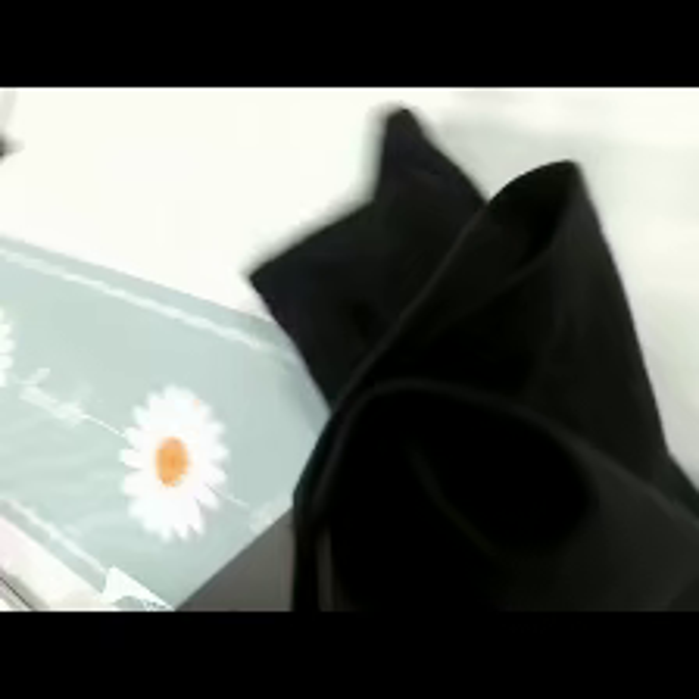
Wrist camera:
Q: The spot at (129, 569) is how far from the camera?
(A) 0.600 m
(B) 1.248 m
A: (A)
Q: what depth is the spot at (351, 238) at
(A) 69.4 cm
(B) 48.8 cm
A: (B)
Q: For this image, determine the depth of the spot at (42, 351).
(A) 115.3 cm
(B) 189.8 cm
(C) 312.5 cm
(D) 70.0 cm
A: (D)
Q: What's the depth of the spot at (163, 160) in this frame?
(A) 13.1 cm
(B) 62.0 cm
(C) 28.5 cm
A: (B)
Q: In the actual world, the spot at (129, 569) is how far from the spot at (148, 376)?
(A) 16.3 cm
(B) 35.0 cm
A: (A)
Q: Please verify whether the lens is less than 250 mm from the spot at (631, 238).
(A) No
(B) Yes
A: (A)
